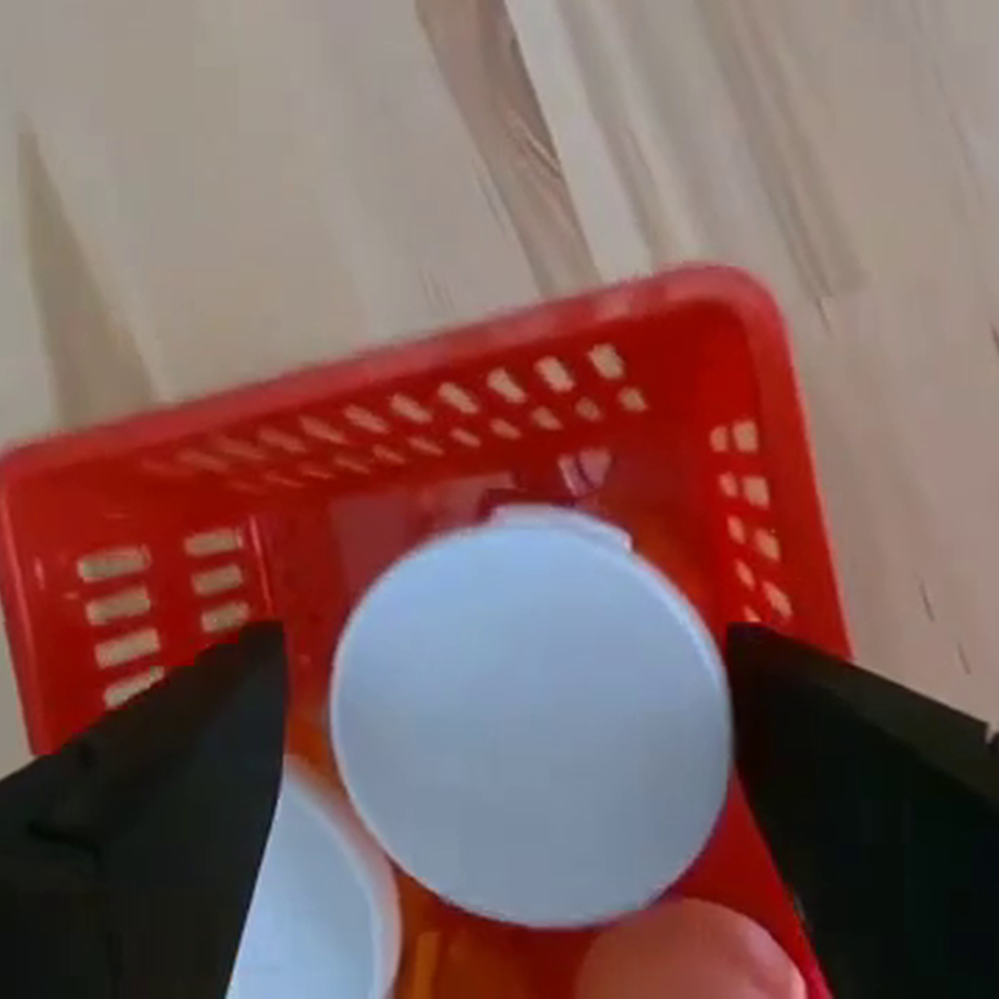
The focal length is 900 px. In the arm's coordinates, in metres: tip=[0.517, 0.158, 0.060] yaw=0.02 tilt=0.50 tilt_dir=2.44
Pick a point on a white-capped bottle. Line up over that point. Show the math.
White-capped bottle: pixel (534, 706)
Where the gripper would land: (518, 656)
Gap right in the image ≈ 0.006 m
Gap up in the image ≈ -0.002 m
Image right, in the arm's axes = (cos(yaw), sin(yaw)) = (cos(0.02), sin(0.02)) = (1.000, 0.020)
Image up, in the arm's axes = (-sin(yaw), cos(yaw)) = (-0.020, 1.000)
Move = gap right × image right + gap up × image up = 0.006 × (1.000, 0.020) + (-0.002) × (-0.020, 1.000) = (0.006, -0.002) m
Goal = tip + move = (0.517, 0.158) + (0.006, -0.002) = (0.523, 0.156) m
Length of the move = √(0.006² + (-0.002)²) = 0.006 m
Lined up to begin with (within 0.02 m)? 0.006 < 0.02, so yes
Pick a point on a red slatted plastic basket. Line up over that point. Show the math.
Red slatted plastic basket: pixel (87, 528)
Where the gripper would land: (518, 656)
Gap right in the image ≈ -0.081 m
Gap up in the image ≈ 0.012 m
Image right, in the arm's axes = (cos(yaw), sin(yaw)) = (cos(0.02), sin(0.02)) = (1.000, 0.020)
Image up, in the arm's axes = (-sin(yaw), cos(yaw)) = (-0.020, 1.000)
Move = gap right × image right + gap up × image up = -0.081 × (1.000, 0.020) + 0.012 × (-0.020, 1.000) = (-0.081, 0.010) m
Goal = tip + move = (0.517, 0.158) + (-0.081, 0.010) = (0.436, 0.168) m
Length of the move = √((-0.081)² + 0.010²) = 0.082 m
Lined up to begin with (within 0.02 m)? 0.082 ≥ 0.02, so no
